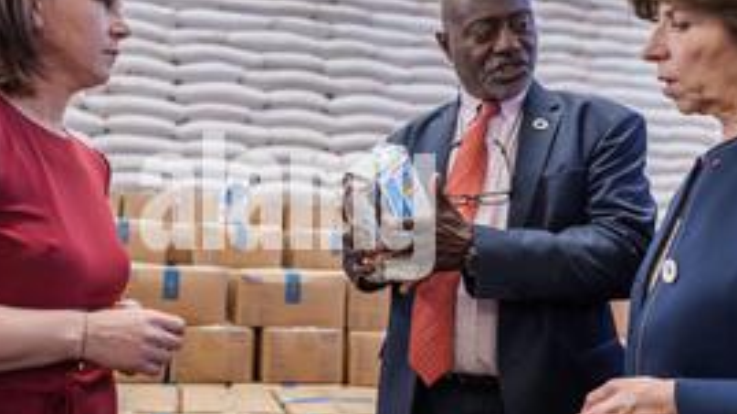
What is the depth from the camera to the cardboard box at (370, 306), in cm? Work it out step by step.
Edge pixels: (353, 287), (353, 331)
Physical size across the line of sight ≈ 15.9 cm
Size in the image = 331 - 287 = 44 px
Focal length ≈ 660 px
Distance from the camera = focal length * physical size / size in the image = 660 * 15.9 / 44 = 238.5 cm
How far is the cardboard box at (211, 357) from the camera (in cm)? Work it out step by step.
Edge pixels: (170, 364), (254, 363)
Physical size across the line of sight ≈ 28.2 cm
Size in the image = sqrt((254 - 170)^2 + (364 - 363)^2) = 84 px
Distance from the camera = focal length * physical size / size in the image = 660 * 28.2 / 84 = 221.6 cm
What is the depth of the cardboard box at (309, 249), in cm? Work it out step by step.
Edge pixels: (284, 249), (340, 249)
Physical size across the line of sight ≈ 22.6 cm
Size in the image = 340 - 284 = 56 px
Distance from the camera = focal length * physical size / size in the image = 660 * 22.6 / 56 = 266.4 cm
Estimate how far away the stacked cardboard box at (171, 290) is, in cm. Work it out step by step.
Edge pixels: (126, 293), (229, 297)
Physical size across the line of sight ≈ 35.6 cm
Size in the image = sqrt((229 - 126)^2 + (297 - 293)^2) = 103 px
Distance from the camera = focal length * physical size / size in the image = 660 * 35.6 / 103 = 228.1 cm
